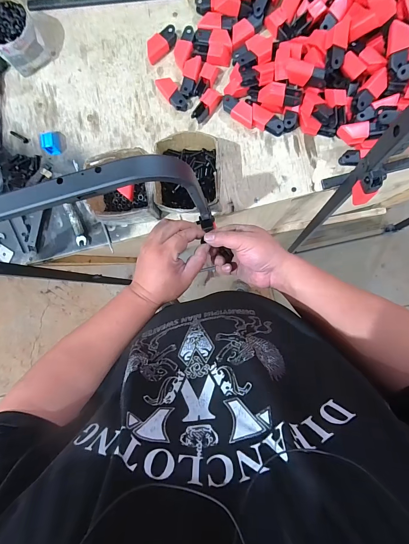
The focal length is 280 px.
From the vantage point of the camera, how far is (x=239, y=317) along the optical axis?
1.085 feet

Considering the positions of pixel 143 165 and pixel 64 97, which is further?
pixel 64 97

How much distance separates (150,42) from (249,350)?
0.732m

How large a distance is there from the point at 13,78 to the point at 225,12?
1.793 ft

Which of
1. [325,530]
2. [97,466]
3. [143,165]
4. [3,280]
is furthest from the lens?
[3,280]

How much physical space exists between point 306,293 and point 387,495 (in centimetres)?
26.0

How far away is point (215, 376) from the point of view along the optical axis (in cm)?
26.6

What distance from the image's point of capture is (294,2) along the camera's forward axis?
0.604 metres

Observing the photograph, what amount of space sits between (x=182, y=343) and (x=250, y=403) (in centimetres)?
10.3

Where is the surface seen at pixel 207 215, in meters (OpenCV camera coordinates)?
(0.005, -0.102, 0.496)

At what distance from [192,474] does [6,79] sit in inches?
37.62

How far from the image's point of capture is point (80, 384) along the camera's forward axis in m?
0.336

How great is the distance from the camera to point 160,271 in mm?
387

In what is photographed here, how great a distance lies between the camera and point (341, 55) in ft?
1.812

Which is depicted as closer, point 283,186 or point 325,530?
point 325,530

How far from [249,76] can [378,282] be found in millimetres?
1163

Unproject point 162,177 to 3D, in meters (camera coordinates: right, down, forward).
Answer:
(-0.057, -0.128, 0.373)

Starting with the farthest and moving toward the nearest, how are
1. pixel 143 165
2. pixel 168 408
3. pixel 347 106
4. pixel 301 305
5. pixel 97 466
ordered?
pixel 347 106 > pixel 301 305 > pixel 143 165 > pixel 168 408 > pixel 97 466

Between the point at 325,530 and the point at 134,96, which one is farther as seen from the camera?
the point at 134,96

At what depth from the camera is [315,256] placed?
4.760 feet

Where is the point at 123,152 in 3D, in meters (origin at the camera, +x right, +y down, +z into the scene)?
(-0.174, -0.257, 0.591)

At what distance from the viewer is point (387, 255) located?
4.402 feet

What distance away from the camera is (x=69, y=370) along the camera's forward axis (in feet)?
1.104
